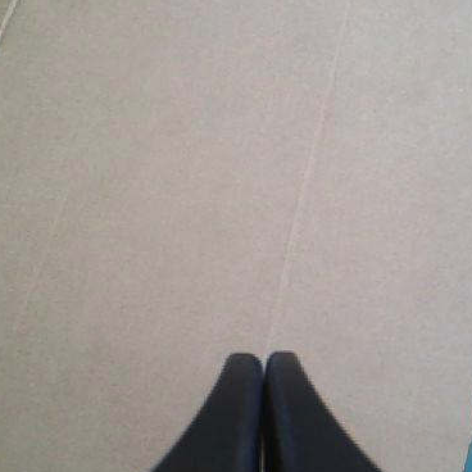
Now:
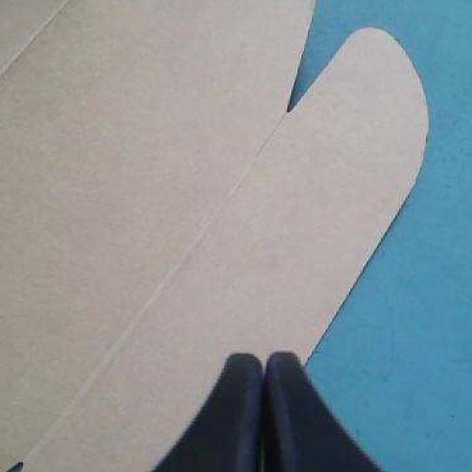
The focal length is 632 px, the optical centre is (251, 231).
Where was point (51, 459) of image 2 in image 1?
[45, 368]
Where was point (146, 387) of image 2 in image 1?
[152, 286]
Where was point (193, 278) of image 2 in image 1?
[203, 159]
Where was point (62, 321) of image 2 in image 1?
[49, 210]
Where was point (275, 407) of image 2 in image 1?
on the gripper
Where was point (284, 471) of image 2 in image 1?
on the gripper
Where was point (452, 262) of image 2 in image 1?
out of view
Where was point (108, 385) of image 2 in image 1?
[107, 284]
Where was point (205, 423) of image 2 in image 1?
on the gripper
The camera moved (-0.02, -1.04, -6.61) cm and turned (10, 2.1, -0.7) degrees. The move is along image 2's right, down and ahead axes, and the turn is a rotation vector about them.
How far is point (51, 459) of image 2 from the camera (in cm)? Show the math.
Same point in image 1: (45, 368)
Lens distortion: small
Corrected for the turn = (45, 368) rotated by (-10, -2.1, 0.7) degrees = (4, 489)
Disparity in x = 4 - 51 = -47 px
Pixels from centre = 4 - 251 = -247 px
Depth = (focal length * move right - pixels from centre * move ahead) / disparity = (632 * (-0.02) - (-247) * (-6.61)) / (-47) = (-12.64 - 1632.67) / (-47) = -1645.31 / (-47) = 35.0 cm
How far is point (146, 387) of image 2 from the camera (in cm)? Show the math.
Same point in image 1: (152, 286)
Lens distortion: small
Corrected for the turn = (152, 286) rotated by (-10, -2.1, 0.7) degrees = (123, 399)
Disparity in x = 123 - 146 = -23 px
Pixels from centre = 123 - 251 = -128 px
Depth = (focal length * move right - pixels from centre * move ahead) / disparity = (632 * (-0.02) - (-128) * (-6.61)) / (-23) = (-12.64 - 846.08) / (-23) = -858.72 / (-23) = 37.3 cm
